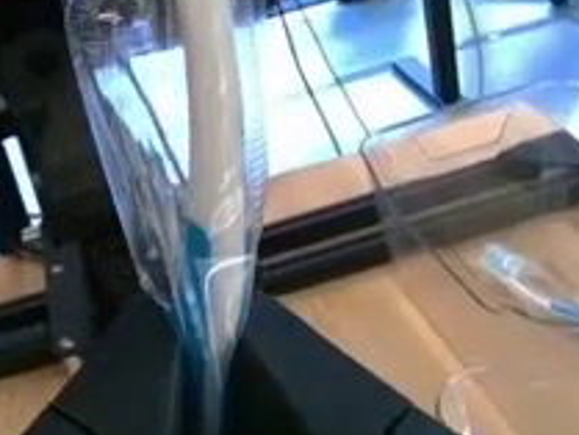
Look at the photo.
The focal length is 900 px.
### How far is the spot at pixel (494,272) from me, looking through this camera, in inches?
26.6 inches

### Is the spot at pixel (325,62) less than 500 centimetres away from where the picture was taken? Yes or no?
yes

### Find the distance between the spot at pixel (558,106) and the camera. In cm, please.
82.7 centimetres

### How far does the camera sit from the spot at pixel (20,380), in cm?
65.0 centimetres

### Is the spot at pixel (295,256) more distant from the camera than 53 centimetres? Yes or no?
yes

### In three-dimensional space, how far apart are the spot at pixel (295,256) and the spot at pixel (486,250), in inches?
5.5 inches

